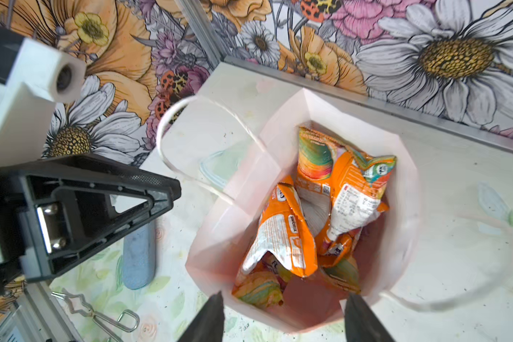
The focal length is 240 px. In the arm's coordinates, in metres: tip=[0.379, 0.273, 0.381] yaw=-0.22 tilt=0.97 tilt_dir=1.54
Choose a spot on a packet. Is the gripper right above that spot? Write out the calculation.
Packet: at (282, 253)
Where the gripper would land: (337, 304)
Gap right in the picture ≈ -0.029 m
Gap up in the picture ≈ 0.038 m
Picture right, in the arm's axes = (cos(yaw), sin(yaw)) = (cos(-0.22), sin(-0.22)) = (0.976, -0.218)
Picture up, in the arm's axes = (-sin(yaw), cos(yaw)) = (0.218, 0.976)
Move = gap right × picture right + gap up × picture up = -0.029 × (0.976, -0.218) + 0.038 × (0.218, 0.976) = (-0.020, 0.043) m
Target = tip + move = (0.379, 0.273) + (-0.020, 0.043) = (0.359, 0.316) m
Distance to move = √((-0.020)² + 0.043²) = 0.047 m
Lined up (within 0.02 m)? 0.047 ≥ 0.02, so no
